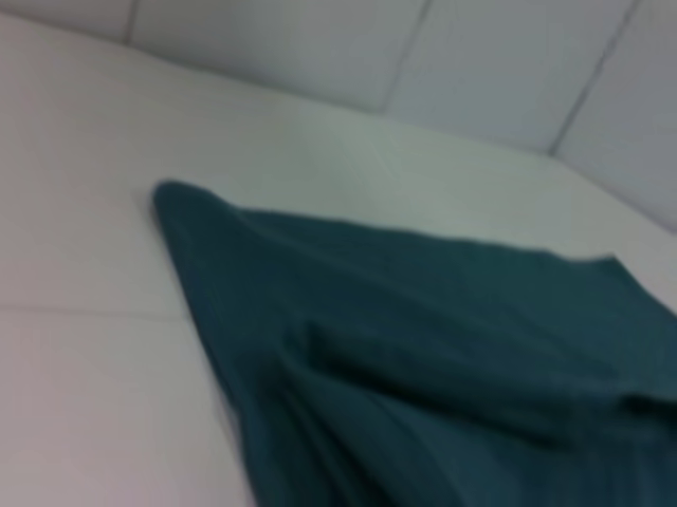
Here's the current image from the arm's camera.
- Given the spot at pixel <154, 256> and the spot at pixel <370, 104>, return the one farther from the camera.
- The spot at pixel <370, 104>.
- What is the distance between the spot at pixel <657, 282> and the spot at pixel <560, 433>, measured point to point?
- 43.0cm.
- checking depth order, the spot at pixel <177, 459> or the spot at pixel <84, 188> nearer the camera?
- The spot at pixel <177, 459>.
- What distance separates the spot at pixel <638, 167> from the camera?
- 105.0cm.
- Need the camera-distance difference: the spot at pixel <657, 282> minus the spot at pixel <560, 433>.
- 35.3cm.
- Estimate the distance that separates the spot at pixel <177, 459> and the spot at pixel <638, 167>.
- 98.3cm.
